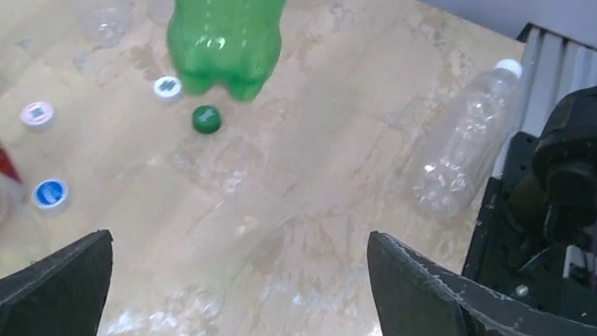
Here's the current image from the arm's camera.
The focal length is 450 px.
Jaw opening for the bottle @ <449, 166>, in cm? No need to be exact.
6 centimetres.
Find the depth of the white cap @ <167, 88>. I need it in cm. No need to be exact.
48 centimetres.
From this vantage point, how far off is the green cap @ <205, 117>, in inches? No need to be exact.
18 inches.
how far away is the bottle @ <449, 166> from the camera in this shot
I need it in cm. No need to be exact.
40 centimetres.
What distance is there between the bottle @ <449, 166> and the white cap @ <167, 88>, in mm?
291 millimetres.
